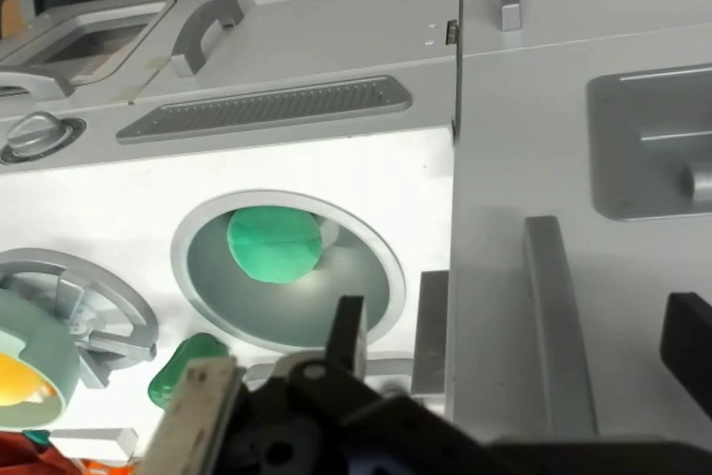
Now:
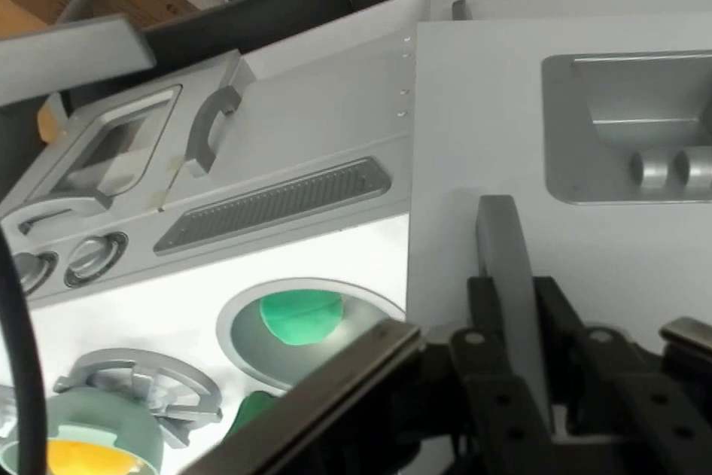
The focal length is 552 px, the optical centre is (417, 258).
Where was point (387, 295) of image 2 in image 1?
[384, 236]
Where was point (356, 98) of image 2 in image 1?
[376, 28]
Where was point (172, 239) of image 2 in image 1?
[141, 129]
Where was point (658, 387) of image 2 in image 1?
on the gripper
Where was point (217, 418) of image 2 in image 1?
[149, 355]
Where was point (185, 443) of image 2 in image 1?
[103, 384]
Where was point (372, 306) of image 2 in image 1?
[360, 249]
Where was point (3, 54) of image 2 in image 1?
out of view
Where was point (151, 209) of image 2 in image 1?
[120, 101]
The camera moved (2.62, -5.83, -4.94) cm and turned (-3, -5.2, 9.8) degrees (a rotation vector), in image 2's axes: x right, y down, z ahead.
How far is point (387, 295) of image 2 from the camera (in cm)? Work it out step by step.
In image 1: (384, 236)
Lens distortion: small
With the camera's turn undone = (384, 236) rotated by (3, 5.2, -9.8) degrees = (428, 209)
Disparity in y = 209 - 295 = -86 px
Pixels from centre = 209 - 258 = -49 px
Depth = (focal length * move down - pixels from centre * move ahead) / disparity = (552 * (-5.83) - (-49) * (-4.94)) / (-86) = (-3218.16 - 242.06) / (-86) = -3460.22 / (-86) = 40.2 cm
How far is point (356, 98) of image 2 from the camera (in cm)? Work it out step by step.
In image 1: (376, 28)
Lens distortion: small
With the camera's turn undone = (376, 28) rotated by (3, 5.2, -9.8) degrees = (384, 1)
Disparity in y = 1 - 98 = -97 px
Pixels from centre = 1 - 258 = -257 px
Depth = (focal length * move down - pixels from centre * move ahead) / disparity = (552 * (-5.83) - (-257) * (-4.94)) / (-97) = (-3218.16 - 1269.58) / (-97) = -4487.74 / (-97) = 46.3 cm
